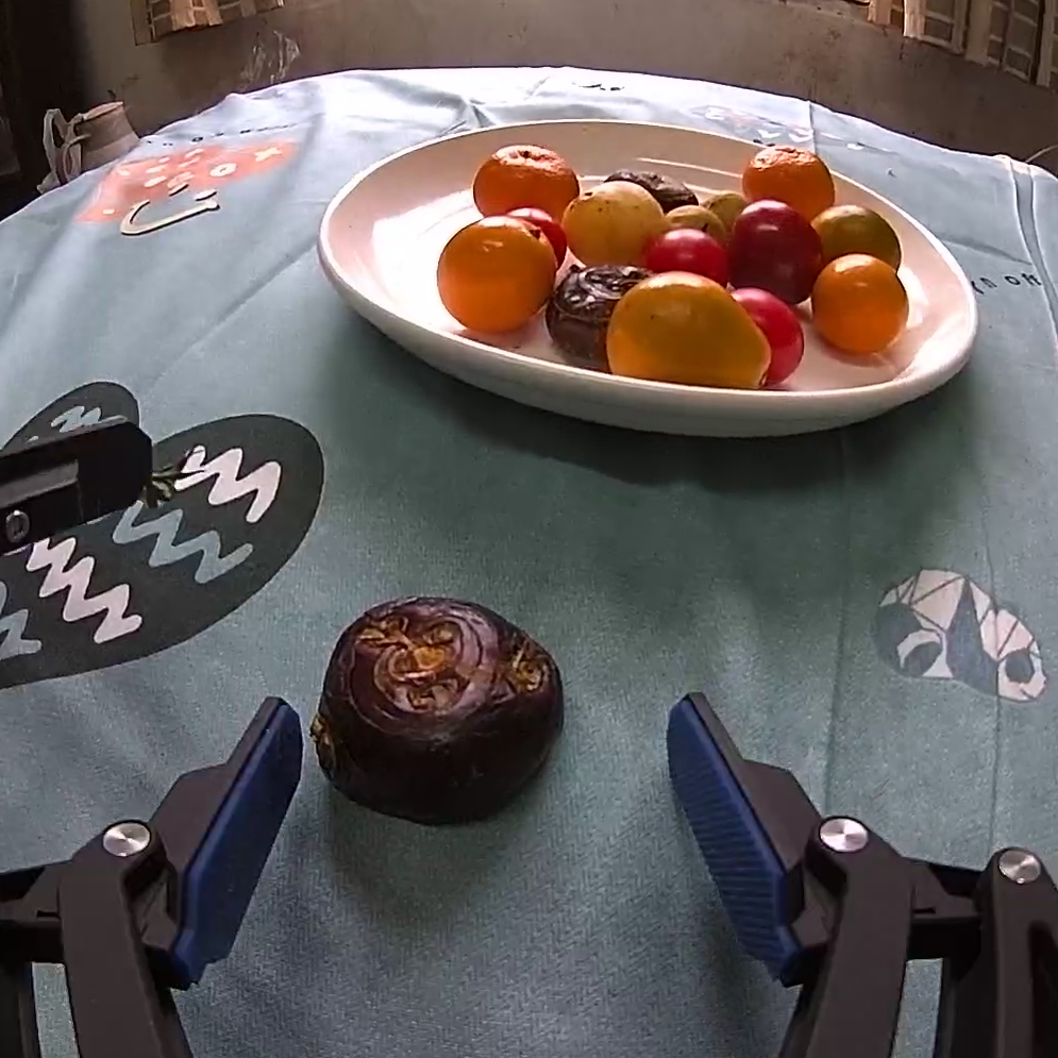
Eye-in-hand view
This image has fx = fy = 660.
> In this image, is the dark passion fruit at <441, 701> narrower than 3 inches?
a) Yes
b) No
a) Yes
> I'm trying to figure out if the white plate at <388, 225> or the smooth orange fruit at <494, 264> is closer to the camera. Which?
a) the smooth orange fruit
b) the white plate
a) the smooth orange fruit
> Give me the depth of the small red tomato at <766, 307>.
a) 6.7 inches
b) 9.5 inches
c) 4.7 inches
a) 6.7 inches
